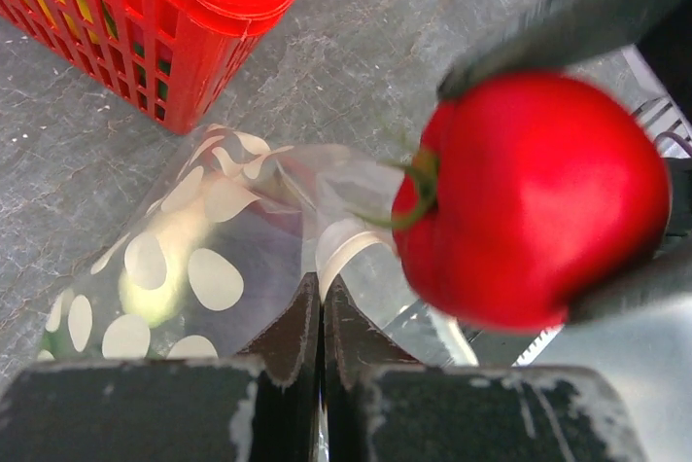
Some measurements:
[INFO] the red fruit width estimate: 7.2 cm
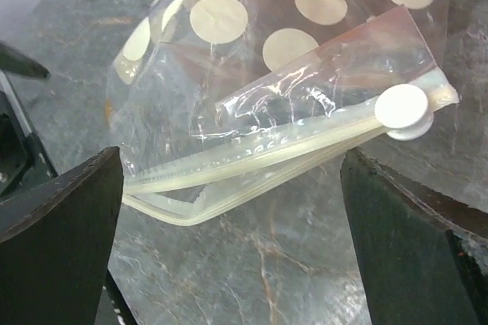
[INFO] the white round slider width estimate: 1.5 cm
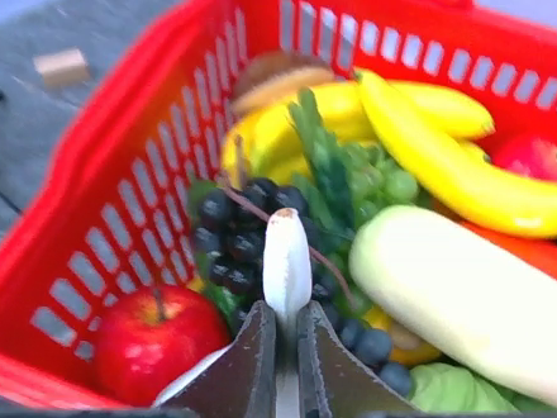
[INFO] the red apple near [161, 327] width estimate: 7.1 cm
